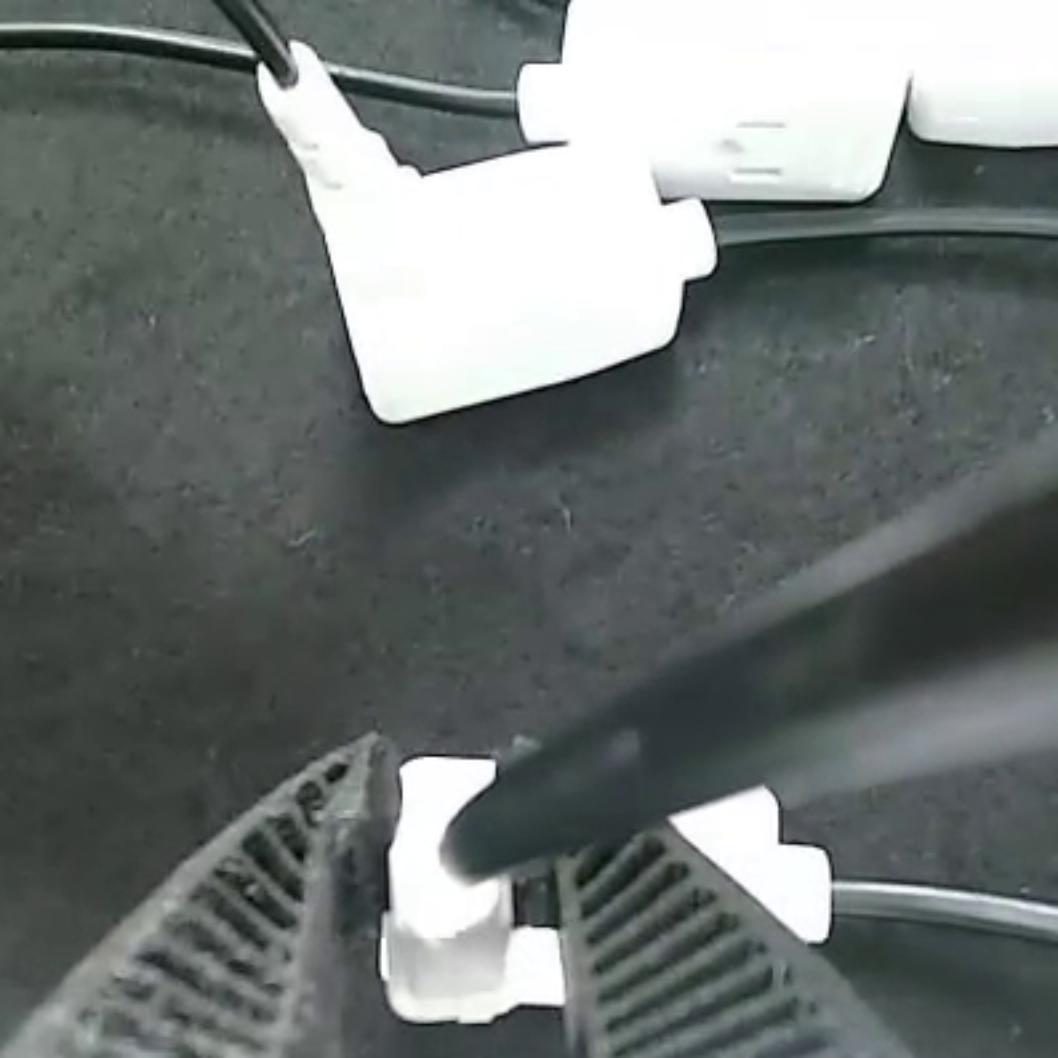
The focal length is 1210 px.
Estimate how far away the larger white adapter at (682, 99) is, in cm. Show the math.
Physical size ≈ 5.6 cm
Endpoints: (521, 99), (904, 99)
Apparent size = 904 − 521 = 383 px
Distance from the camera = focal length × physical size / apparent size = 1210 × 5.6 / 383 = 17.7 cm
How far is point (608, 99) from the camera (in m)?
0.180
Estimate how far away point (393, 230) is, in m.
0.163
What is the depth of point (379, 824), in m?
0.119
